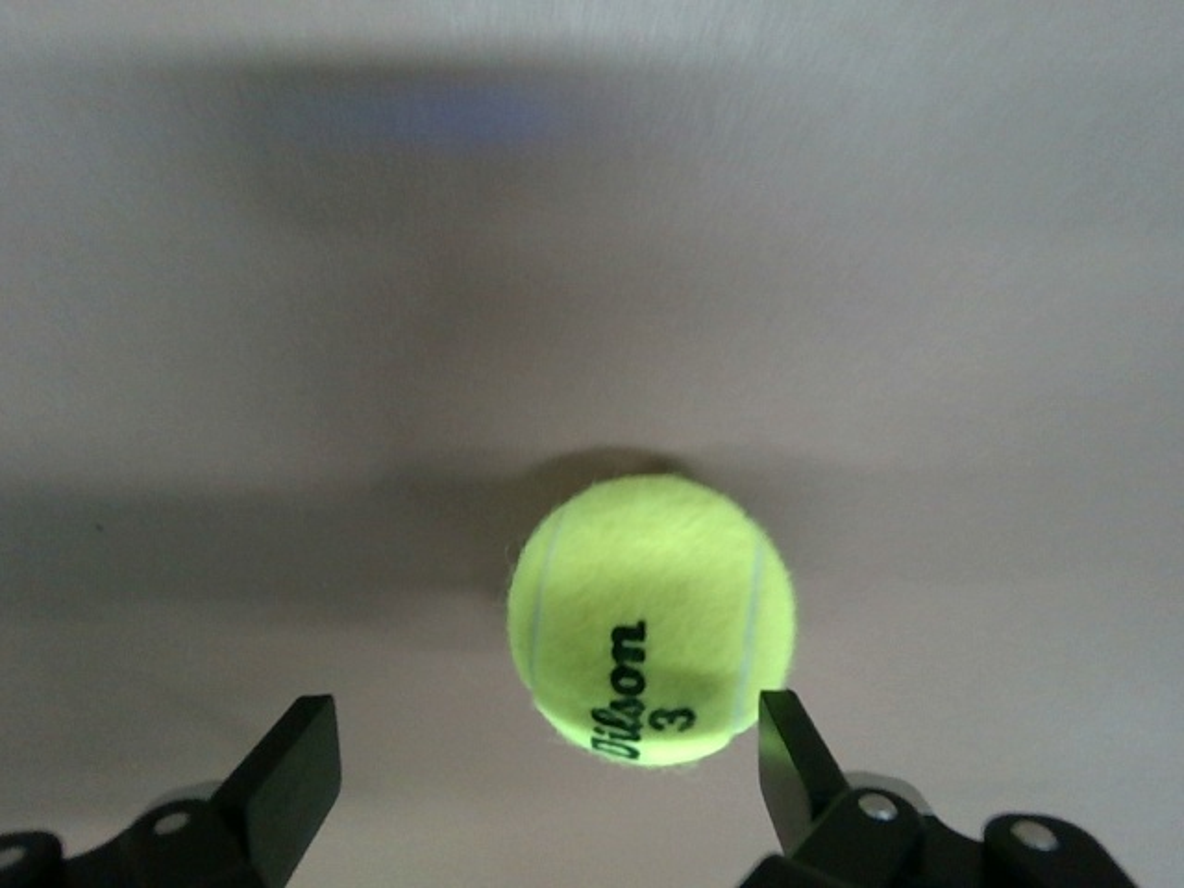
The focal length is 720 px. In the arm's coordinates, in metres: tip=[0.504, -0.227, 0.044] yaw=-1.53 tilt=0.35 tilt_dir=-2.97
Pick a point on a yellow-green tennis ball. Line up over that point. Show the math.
Yellow-green tennis ball: at (652, 592)
Going straight down, the gripper lands at: (549, 707)
Offset right in the picture ≈ 0.023 m
Offset up in the picture ≈ 0.031 m
Picture right, in the arm's axes = (cos(yaw), sin(yaw)) = (cos(-1.53), sin(-1.53)) = (0.041, -0.999)
Picture up, in the arm's axes = (-sin(yaw), cos(yaw)) = (0.999, 0.041)
Move = offset right * picture right + offset up * picture up = 0.023 * (0.041, -0.999) + 0.031 * (0.999, 0.041) = (0.032, -0.022) m
Target = tip + move = (0.504, -0.227) + (0.032, -0.022) = (0.536, -0.249) m
Length of the move = sqrt(0.032^2 + (-0.022)^2) = 0.039 m
Lined up before the move (within 0.02 m)? 0.039 >= 0.02, so no
